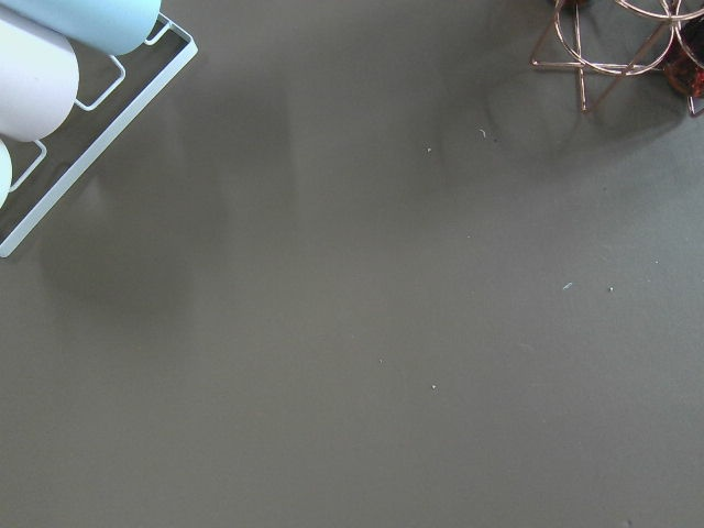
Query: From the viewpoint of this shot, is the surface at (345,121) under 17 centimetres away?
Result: No.
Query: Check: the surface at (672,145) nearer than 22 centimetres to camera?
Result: No.
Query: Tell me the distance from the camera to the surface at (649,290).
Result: 38.6 centimetres.
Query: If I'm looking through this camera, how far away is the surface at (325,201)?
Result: 39.9 centimetres.
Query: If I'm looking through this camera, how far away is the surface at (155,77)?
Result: 41.5 centimetres.
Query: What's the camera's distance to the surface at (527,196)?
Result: 40.1 centimetres.
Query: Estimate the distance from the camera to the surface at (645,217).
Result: 39.8 centimetres.
